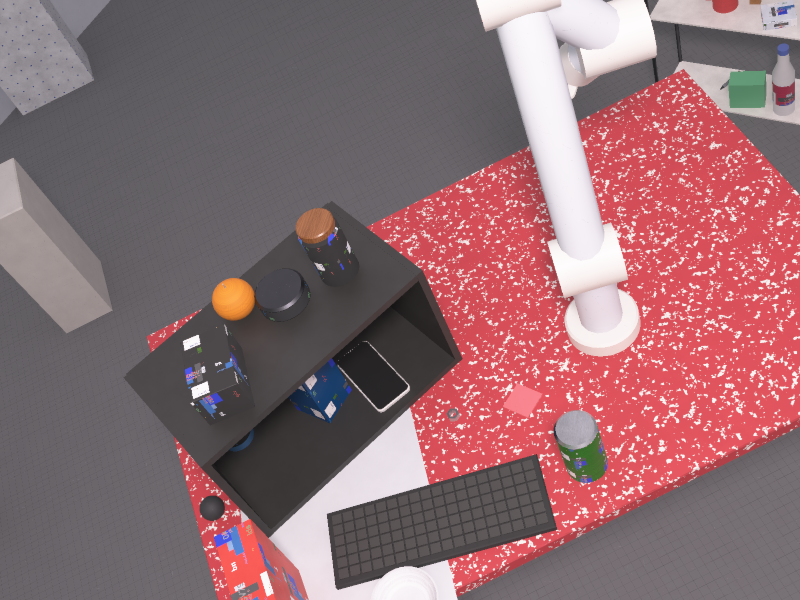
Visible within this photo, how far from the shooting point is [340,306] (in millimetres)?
1681

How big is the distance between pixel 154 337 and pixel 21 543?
3.832 feet

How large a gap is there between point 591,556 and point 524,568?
0.157 meters

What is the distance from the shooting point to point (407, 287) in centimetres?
167.3

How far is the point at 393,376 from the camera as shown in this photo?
1.871m

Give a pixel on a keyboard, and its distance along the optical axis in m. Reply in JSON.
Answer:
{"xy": [440, 521], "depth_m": 1.690}

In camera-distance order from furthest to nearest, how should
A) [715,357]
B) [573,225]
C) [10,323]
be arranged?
[10,323] > [715,357] > [573,225]

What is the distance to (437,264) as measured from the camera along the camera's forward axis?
79.41 inches

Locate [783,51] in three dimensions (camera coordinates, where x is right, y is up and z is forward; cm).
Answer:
(102.6, 66.5, 287.1)

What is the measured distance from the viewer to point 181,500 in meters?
2.883

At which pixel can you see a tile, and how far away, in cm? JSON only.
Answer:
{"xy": [522, 400], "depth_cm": 179.0}

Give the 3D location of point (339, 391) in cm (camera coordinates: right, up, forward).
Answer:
(-10.5, -15.8, 185.8)

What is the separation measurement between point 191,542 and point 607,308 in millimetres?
1512

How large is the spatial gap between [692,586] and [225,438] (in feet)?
4.122

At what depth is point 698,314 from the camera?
179.2 centimetres

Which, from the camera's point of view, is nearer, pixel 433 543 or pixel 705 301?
pixel 433 543

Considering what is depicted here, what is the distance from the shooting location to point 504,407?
1.794 m

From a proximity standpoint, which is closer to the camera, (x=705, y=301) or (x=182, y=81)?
(x=705, y=301)

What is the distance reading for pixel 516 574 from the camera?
98.17 inches
